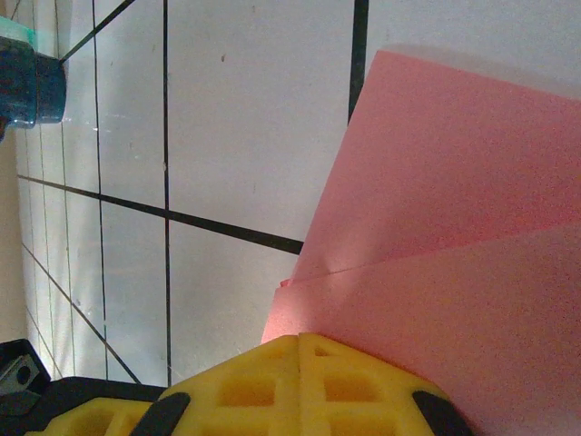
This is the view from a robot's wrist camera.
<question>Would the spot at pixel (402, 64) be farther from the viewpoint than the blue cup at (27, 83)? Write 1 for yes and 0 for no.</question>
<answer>0</answer>
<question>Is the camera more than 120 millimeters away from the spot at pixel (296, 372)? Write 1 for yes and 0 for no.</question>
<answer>0</answer>
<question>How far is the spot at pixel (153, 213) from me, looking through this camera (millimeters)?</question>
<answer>around 169 millimeters</answer>
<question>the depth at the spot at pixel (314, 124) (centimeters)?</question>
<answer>around 9.1 centimeters</answer>
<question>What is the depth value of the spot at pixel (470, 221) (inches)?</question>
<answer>around 2.4 inches</answer>
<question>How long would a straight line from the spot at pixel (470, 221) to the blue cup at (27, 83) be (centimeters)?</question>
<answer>around 31.1 centimeters</answer>
